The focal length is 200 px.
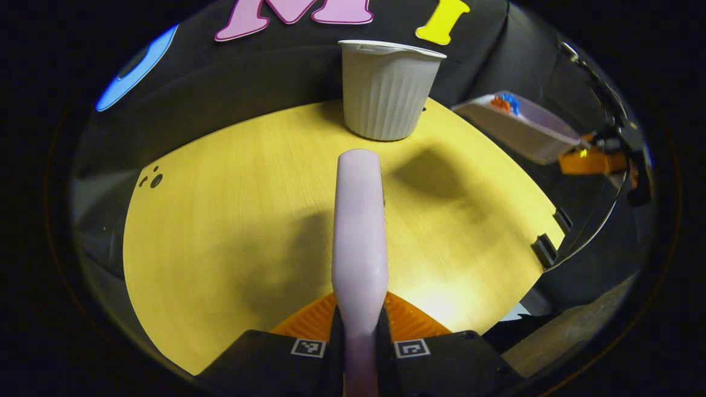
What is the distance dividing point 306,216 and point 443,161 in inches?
11.32

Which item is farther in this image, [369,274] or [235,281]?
[235,281]

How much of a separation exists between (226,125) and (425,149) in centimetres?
49.9

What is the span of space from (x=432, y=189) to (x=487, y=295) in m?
0.22

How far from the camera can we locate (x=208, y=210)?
26.7 cm

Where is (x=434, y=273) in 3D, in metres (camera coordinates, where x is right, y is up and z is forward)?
(0.108, -0.113, 0.225)

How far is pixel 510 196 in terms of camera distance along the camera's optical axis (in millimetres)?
314

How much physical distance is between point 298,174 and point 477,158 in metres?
0.39

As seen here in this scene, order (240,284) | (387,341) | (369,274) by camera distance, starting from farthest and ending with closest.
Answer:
1. (240,284)
2. (369,274)
3. (387,341)

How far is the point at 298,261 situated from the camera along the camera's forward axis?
0.23 m

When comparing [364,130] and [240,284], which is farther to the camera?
[364,130]

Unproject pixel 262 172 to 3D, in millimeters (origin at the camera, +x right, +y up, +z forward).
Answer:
(-163, 54, 322)

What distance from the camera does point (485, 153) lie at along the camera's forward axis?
0.39m

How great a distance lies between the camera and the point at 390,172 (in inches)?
13.00

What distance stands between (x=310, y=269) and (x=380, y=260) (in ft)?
0.49

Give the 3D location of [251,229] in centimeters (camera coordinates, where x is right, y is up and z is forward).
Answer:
(-14.9, -5.0, 25.4)

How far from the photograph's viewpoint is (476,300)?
0.20 metres

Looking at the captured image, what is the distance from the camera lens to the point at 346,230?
0.12 metres

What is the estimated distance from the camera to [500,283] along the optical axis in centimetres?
20.9

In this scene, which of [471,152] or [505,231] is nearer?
[505,231]

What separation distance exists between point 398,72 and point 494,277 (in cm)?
39.3

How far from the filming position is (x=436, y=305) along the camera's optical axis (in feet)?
0.65

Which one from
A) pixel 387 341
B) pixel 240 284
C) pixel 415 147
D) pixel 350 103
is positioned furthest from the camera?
pixel 415 147
